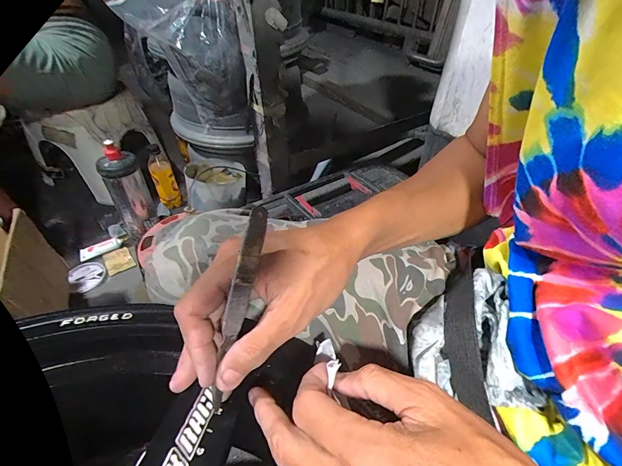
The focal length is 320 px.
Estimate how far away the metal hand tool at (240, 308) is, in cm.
20.7
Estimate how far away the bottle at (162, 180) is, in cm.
87.4
